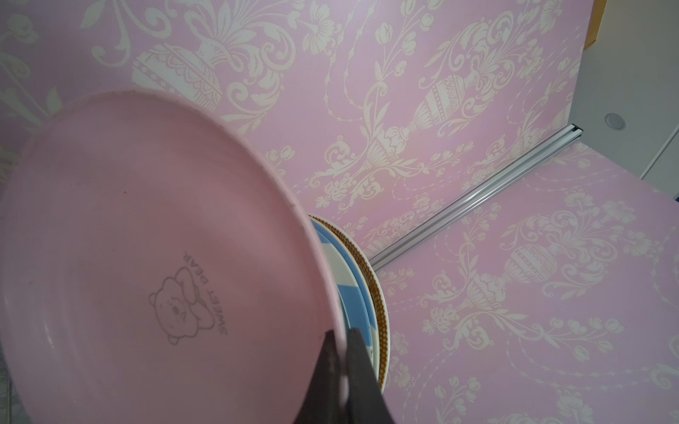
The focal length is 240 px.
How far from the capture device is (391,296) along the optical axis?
2.245 ft

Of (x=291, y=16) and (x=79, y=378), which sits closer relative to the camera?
(x=79, y=378)

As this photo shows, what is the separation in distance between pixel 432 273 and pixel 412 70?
1.586ft

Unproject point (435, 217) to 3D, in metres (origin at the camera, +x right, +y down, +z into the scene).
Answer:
(0.267, 0.024, 0.667)

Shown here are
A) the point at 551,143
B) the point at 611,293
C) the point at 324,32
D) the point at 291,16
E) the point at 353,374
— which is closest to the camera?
the point at 353,374

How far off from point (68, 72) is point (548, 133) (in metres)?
0.856

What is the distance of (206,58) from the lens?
0.264 metres

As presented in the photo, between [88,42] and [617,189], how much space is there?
0.896 meters

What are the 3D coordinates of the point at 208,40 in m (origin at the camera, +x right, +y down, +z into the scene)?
(-0.141, -0.167, 0.254)

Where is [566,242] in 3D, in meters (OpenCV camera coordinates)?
(0.502, 0.071, 0.527)

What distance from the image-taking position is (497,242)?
59.4 centimetres

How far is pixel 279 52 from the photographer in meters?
0.284

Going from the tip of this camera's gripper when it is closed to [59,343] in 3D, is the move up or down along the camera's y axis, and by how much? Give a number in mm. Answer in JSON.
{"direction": "down", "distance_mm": 20}

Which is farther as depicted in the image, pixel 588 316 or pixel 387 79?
pixel 588 316

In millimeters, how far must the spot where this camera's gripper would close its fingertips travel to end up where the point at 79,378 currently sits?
158

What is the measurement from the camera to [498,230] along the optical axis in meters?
0.603

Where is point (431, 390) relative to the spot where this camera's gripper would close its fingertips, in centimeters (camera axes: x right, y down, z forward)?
(21.2, 34.6, 45.8)

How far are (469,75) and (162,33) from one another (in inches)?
16.79

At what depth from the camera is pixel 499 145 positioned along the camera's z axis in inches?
21.72

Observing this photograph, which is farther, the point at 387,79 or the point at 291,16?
the point at 387,79

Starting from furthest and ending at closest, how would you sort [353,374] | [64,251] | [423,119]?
[423,119], [64,251], [353,374]

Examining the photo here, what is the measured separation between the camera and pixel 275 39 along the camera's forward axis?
27.4 cm

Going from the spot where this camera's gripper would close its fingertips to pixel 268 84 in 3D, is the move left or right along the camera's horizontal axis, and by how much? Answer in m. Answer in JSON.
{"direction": "left", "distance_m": 0.091}

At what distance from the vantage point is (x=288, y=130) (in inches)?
13.92

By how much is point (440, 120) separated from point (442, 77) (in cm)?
7.8

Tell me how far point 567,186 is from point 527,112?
20.7cm

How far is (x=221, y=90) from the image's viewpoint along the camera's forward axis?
29.0 centimetres
